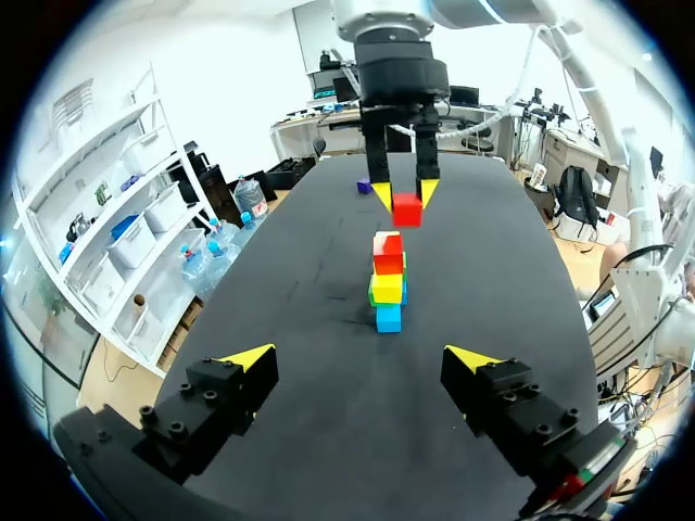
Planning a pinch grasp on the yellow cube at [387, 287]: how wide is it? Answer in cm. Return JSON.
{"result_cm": 3.1}
